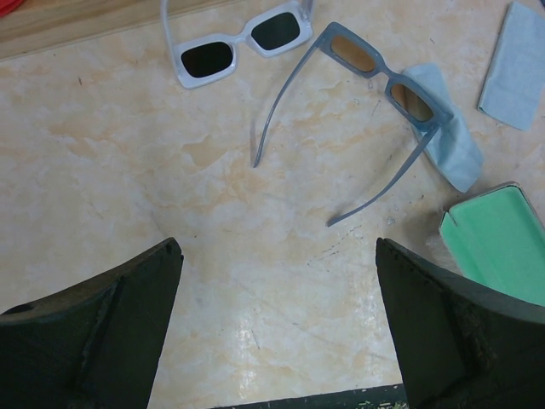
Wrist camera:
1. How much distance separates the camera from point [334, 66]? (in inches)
14 in.
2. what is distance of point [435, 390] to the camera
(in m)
0.09 m.
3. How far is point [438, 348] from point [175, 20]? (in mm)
358 mm.
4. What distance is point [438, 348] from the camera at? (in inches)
4 in.
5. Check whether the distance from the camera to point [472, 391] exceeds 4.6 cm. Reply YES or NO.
YES.
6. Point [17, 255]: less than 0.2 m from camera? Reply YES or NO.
NO.
